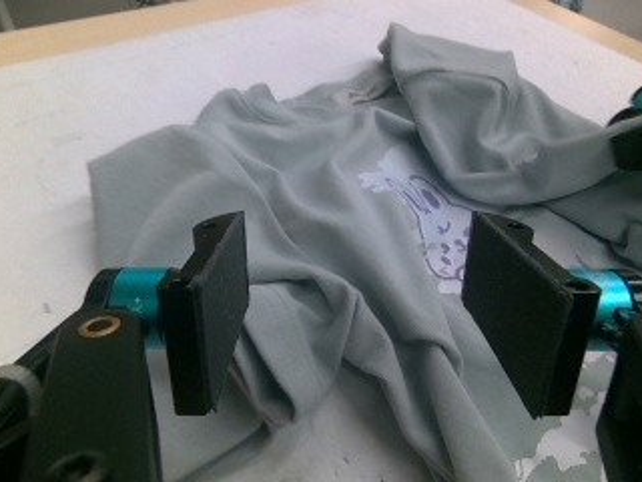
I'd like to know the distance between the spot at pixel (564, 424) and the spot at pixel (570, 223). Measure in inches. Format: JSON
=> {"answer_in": 5}
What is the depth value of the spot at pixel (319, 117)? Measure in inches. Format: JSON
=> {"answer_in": 10}
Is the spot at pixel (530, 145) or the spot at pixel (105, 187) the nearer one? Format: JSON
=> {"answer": "spot at pixel (105, 187)"}
